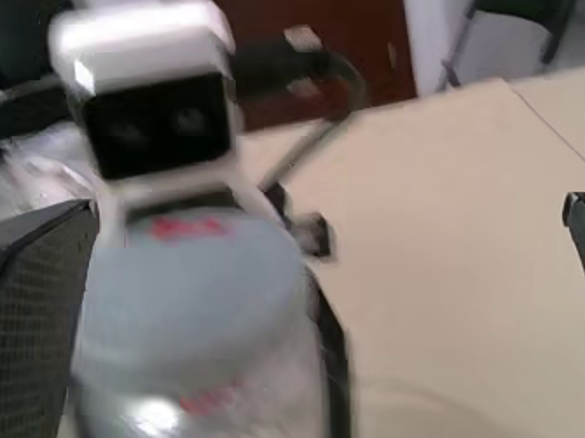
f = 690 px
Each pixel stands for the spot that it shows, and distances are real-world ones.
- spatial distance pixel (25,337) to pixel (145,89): 11.8 centimeters
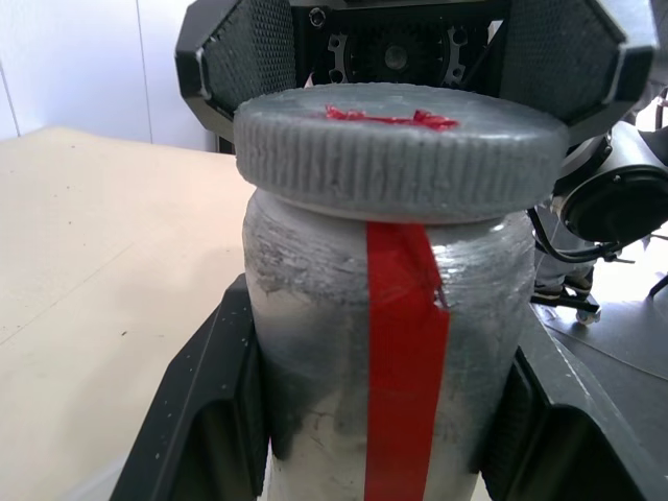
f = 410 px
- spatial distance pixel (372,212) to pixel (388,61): 8.0 centimeters
